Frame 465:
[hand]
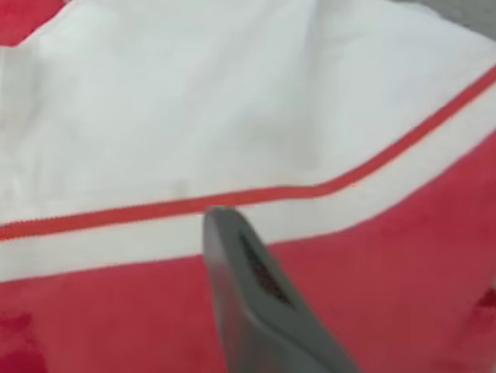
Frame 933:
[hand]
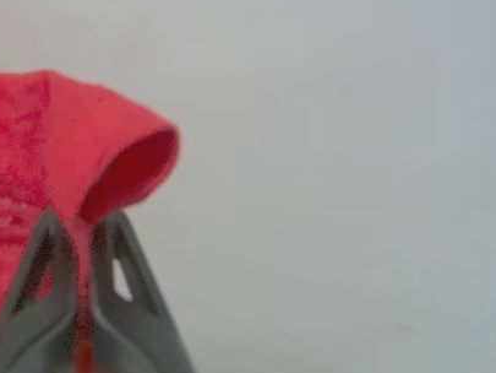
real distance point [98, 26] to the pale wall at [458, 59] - 21.6 centimeters
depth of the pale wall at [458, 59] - 40.3 centimeters
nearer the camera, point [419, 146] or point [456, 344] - point [419, 146]
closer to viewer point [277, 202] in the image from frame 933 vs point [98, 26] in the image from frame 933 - point [98, 26] in the image from frame 933
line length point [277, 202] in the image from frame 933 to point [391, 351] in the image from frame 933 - 17.9 centimeters
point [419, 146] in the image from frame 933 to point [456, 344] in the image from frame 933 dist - 19.1 centimeters
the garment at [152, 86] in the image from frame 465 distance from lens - 16.5 centimeters
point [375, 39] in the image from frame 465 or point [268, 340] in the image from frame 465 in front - point [268, 340] in the image from frame 465
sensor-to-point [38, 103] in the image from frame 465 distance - 15.4 centimeters
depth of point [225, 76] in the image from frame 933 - 38.6 centimeters
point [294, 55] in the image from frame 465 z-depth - 17.6 centimeters
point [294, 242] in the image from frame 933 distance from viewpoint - 46.3 centimeters
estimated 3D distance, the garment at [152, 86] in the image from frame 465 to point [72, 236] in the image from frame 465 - 4.8 centimeters
